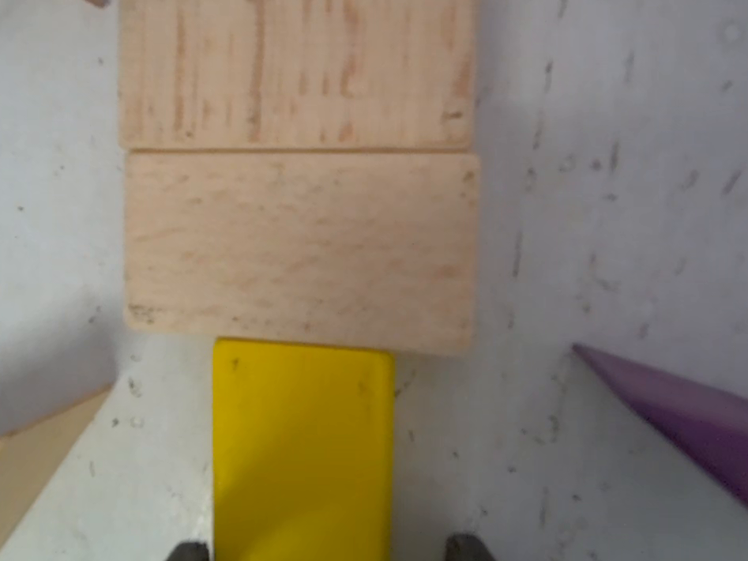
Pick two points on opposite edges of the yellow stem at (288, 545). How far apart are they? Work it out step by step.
Real span ~ 3.1 cm
Edges: (211, 545), (389, 546)
Span in the image = sqrt((389 - 211)**2 + (546 - 545)**2) = 178 px
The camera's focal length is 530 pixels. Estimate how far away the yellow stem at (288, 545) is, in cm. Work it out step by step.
Distance from the camera = focal length * real span / span in the image = 530 * 3.1 / 178 = 9.2 cm
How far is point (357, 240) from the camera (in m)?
0.09
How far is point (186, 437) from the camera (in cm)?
11.3
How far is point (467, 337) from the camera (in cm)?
8.3
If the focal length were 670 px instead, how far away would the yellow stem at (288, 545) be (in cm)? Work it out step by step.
Distance from the camera = focal length * real span / span in the image = 670 * 3.1 / 178 = 11.7 cm
